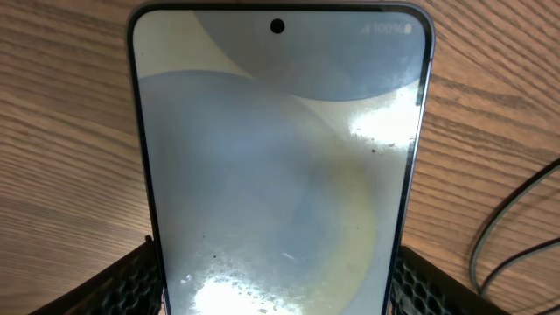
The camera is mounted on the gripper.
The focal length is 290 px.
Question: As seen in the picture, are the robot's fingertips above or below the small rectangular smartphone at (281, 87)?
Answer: below

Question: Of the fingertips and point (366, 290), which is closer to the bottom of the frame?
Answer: point (366, 290)

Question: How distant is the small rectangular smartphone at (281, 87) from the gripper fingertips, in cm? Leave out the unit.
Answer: 5.7

